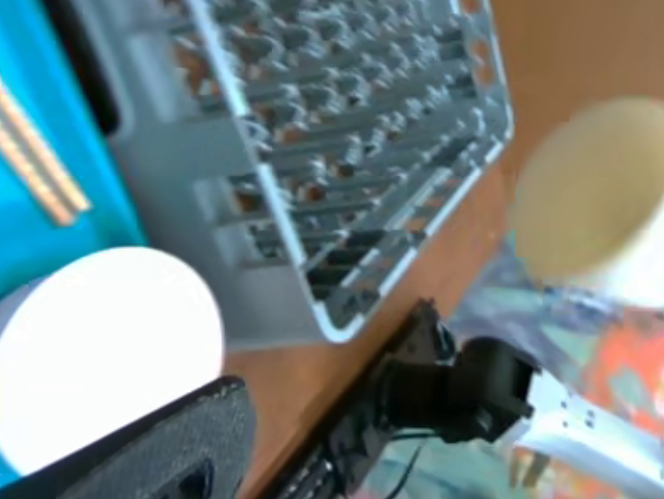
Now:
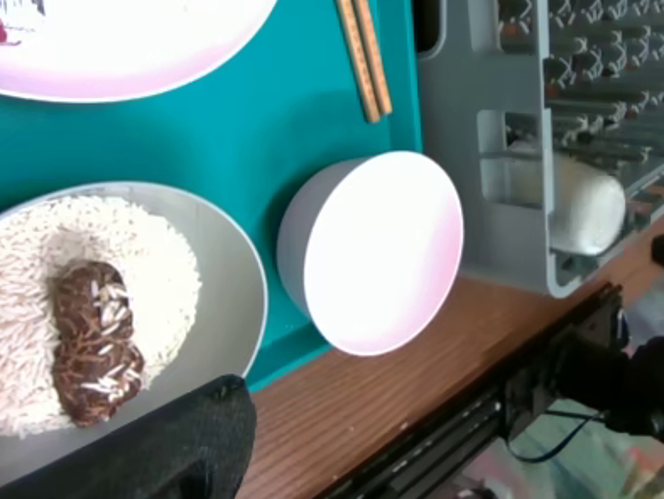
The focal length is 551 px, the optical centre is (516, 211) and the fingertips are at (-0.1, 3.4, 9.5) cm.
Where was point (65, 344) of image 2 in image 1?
out of view
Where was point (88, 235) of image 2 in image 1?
out of view
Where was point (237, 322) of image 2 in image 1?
out of view
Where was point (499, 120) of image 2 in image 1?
[220, 187]
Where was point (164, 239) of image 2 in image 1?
out of view
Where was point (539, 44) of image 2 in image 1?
[231, 105]
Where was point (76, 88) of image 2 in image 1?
out of view
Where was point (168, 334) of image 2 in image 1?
out of view
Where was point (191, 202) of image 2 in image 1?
out of view
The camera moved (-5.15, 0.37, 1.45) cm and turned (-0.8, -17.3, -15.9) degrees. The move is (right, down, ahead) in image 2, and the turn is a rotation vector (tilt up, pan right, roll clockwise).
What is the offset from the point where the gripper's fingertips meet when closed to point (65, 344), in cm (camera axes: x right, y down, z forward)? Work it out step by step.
Same point in image 1: out of view, so can't triangulate
Estimated depth ≈ 21.2 cm
Right of the camera ≈ -17.6 cm
Down from the camera ≈ 5.2 cm
From the fingertips = (right, down, depth) - fingertips = (-17.6, 5.2, 21.2) - (-0.1, 3.4, 9.5) = (-17.5, 1.8, 11.7) cm
Between the fingers? no
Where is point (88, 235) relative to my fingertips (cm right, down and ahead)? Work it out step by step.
Same point in image 1: out of view, so can't triangulate
Estimated depth ≈ 22.5 cm
Right of the camera ≈ -17.7 cm
Down from the camera ≈ 1.0 cm
From the fingertips = (right, down, depth) - fingertips = (-17.7, 1.0, 22.5) - (-0.1, 3.4, 9.5) = (-17.6, -2.4, 13.0) cm
Between the fingers? no
